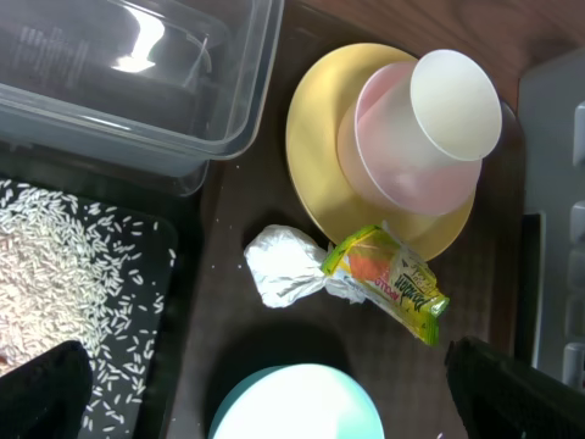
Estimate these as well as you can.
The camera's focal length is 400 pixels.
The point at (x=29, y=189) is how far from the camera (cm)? ~23.3 centimeters
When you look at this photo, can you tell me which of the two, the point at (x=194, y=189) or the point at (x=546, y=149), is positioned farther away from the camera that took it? the point at (x=546, y=149)
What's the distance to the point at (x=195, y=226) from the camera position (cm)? ~27.0 centimeters
